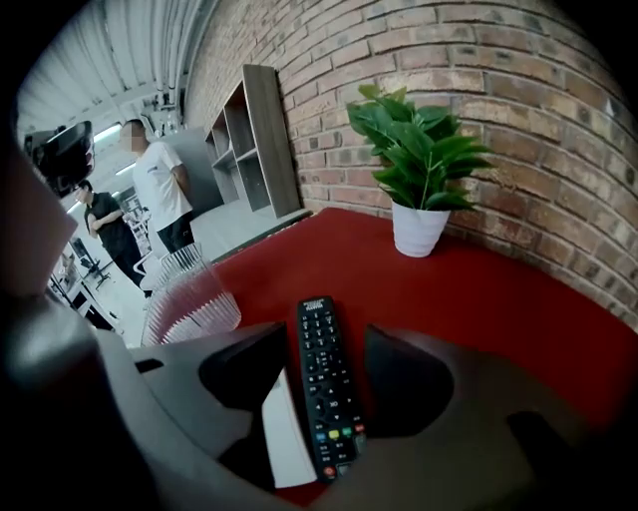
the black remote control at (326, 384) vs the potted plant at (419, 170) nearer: black remote control
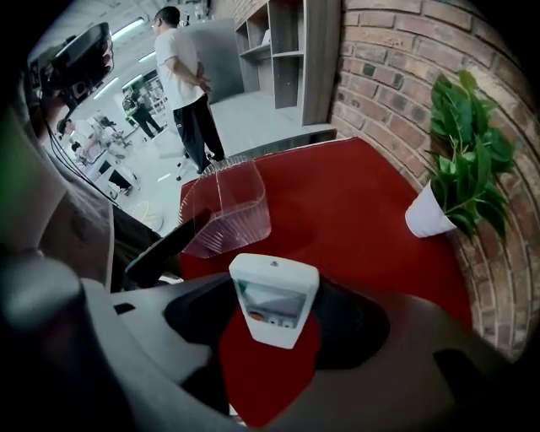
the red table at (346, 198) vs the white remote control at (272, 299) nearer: white remote control
